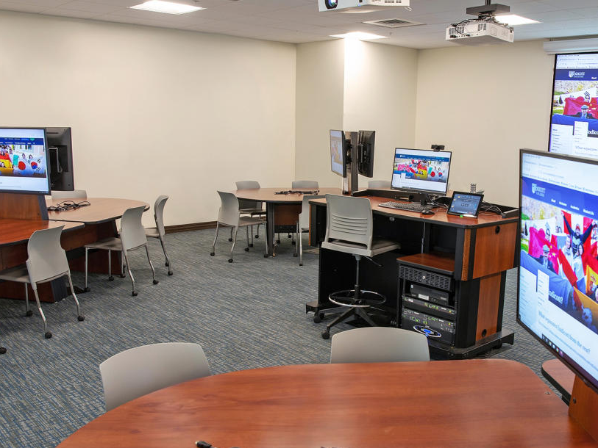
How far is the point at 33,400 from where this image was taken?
11.7ft

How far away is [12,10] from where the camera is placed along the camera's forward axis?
718 cm

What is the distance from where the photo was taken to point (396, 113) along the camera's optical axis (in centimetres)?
951

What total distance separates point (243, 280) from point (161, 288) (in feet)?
2.80

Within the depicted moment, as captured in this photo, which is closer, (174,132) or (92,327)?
(92,327)

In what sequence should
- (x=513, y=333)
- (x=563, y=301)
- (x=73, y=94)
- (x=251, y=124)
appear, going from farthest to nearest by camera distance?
1. (x=251, y=124)
2. (x=73, y=94)
3. (x=513, y=333)
4. (x=563, y=301)

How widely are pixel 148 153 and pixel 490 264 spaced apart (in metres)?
5.88

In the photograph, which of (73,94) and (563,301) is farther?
(73,94)

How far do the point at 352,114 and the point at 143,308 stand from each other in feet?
16.1

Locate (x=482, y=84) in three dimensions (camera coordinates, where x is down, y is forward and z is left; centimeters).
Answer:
(-223, 870, -294)

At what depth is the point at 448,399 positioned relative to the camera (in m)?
1.72

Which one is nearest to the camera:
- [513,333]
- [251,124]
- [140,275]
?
[513,333]

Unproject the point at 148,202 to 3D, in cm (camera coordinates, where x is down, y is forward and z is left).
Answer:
(-32, 853, 221)

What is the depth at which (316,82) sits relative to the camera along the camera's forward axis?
9.25 metres

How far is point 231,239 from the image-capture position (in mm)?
8281

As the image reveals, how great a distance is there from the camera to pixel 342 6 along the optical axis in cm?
433

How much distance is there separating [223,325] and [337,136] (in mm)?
2324

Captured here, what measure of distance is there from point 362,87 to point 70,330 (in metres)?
5.89

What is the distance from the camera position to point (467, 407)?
166 cm

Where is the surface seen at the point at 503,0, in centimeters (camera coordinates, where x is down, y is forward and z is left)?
(-219, 532, -200)

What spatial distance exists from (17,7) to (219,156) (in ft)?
11.0

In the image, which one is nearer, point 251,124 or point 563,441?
point 563,441

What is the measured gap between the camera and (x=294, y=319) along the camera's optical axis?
4.97 metres
